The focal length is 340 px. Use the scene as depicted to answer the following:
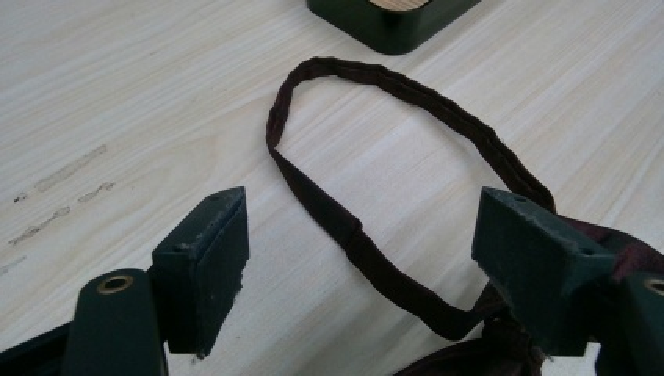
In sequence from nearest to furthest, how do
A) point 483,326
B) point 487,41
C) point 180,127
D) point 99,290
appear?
point 99,290, point 483,326, point 180,127, point 487,41

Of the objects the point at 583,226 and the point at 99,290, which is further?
the point at 583,226

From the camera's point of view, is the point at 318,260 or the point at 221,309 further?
the point at 318,260

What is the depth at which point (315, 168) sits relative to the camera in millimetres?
178

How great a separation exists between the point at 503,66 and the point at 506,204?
161mm

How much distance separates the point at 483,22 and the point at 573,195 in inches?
5.41

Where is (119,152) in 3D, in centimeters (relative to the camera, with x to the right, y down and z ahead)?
(-11.8, -2.0, 18.8)

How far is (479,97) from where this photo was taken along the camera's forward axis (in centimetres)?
20.0

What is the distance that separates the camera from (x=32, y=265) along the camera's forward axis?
0.513 feet

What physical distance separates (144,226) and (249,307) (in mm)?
68

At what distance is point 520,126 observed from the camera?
0.188m

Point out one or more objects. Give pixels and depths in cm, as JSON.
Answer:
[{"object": "dark strap", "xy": [409, 97], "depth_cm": 19.8}]

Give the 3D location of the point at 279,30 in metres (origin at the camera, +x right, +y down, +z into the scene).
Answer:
(-0.037, -0.110, 0.236)

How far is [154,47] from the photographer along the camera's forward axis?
0.231m

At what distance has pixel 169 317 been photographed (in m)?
0.069

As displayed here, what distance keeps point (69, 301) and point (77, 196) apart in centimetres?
5.5

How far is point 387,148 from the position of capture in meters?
0.183

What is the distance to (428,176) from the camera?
174mm
